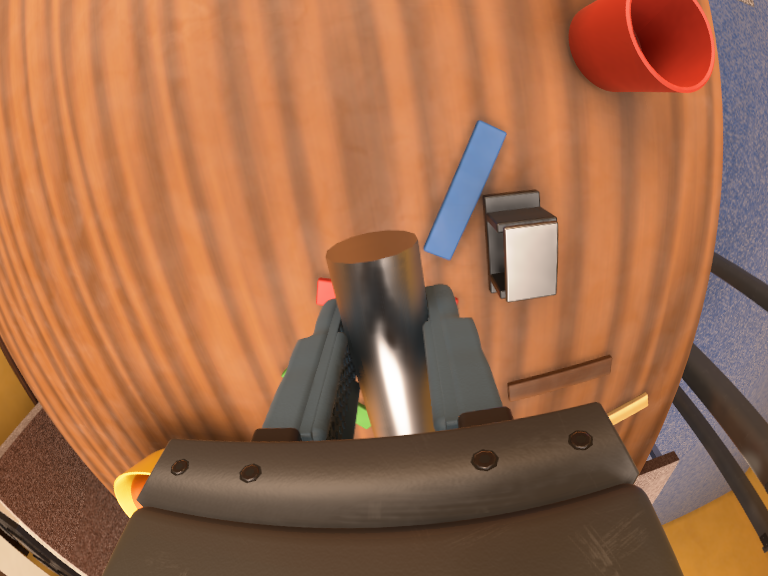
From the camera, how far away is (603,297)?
0.328 metres

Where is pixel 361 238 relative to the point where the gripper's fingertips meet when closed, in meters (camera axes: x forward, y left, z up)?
(-0.022, 0.011, 0.032)

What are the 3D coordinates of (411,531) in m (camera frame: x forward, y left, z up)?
(0.045, -0.004, -0.036)

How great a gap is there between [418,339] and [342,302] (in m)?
0.029

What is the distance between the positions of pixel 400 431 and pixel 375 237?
0.078 meters

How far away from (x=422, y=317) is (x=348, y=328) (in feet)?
0.085

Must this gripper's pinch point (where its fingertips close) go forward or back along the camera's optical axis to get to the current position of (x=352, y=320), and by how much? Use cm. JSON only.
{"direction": "back", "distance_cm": 3.2}

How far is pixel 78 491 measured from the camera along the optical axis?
0.599m

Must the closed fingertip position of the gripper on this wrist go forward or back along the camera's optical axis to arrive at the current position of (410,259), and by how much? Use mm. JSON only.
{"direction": "back", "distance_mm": 39}

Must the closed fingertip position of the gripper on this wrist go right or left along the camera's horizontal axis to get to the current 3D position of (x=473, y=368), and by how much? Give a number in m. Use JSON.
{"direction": "right", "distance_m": 0.021}

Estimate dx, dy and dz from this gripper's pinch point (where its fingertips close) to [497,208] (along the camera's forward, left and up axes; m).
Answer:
(0.133, -0.091, 0.080)

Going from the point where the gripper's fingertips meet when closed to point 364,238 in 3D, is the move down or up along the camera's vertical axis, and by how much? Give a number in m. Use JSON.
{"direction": "up", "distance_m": 0.032}

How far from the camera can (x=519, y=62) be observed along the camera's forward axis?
240 millimetres

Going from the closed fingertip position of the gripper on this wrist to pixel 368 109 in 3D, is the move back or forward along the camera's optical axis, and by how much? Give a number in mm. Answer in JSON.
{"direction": "forward", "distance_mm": 111}

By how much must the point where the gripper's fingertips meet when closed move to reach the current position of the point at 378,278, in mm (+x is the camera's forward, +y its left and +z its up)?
(-43, 5, 17)

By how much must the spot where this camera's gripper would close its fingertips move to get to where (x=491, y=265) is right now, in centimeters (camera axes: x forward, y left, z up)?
(15.5, -9.1, 3.3)

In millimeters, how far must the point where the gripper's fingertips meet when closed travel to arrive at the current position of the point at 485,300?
203

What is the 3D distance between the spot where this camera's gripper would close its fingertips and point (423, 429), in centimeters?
4.8

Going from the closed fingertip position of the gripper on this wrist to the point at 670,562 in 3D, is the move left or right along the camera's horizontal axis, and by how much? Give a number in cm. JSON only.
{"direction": "right", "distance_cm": 3.6}

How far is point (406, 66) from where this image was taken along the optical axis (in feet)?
0.812
